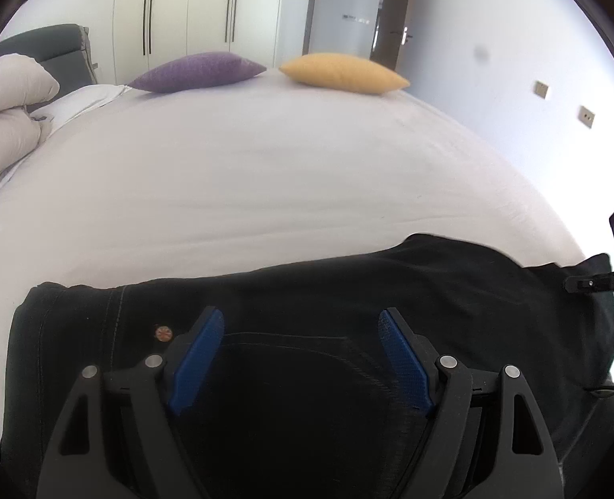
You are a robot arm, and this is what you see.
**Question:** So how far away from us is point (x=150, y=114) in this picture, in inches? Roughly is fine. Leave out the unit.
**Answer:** 18

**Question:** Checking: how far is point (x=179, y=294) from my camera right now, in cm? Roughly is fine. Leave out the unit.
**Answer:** 14

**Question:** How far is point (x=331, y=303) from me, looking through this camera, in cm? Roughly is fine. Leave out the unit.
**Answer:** 15

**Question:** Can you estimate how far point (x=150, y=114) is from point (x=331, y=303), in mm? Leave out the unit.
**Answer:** 639

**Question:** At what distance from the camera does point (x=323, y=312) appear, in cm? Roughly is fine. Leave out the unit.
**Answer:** 15

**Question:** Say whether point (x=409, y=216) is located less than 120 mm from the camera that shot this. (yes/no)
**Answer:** no

